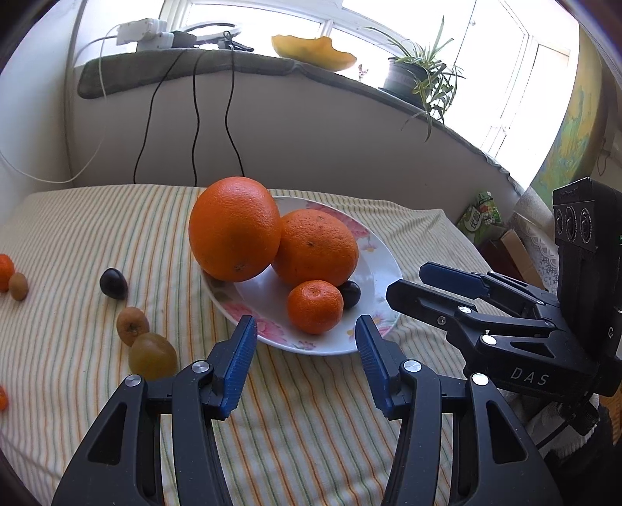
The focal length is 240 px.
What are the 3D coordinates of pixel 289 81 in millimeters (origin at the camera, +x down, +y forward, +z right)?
(-314, 339, -30)

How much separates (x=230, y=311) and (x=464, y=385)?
5.16 inches

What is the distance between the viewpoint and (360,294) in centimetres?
19.6

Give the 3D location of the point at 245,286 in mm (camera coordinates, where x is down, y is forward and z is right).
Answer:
(22, 181, -47)

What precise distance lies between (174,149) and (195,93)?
10.8cm

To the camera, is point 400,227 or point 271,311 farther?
point 400,227

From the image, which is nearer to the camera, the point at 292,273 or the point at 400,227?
the point at 292,273

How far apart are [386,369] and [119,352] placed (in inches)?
6.55

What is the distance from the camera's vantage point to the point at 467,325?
0.093m

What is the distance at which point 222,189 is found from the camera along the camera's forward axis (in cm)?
13.6

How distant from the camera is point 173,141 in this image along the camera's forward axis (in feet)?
1.114

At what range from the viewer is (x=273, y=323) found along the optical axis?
0.156m

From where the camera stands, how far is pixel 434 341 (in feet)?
0.665

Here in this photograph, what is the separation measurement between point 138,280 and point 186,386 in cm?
14.9

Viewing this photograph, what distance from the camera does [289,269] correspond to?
0.559ft

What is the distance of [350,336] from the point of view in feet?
0.521

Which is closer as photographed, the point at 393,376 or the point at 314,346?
the point at 393,376

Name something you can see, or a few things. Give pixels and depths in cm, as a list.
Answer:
- plum (351, 294): 19.0 cm
- mandarin (315, 306): 14.6 cm
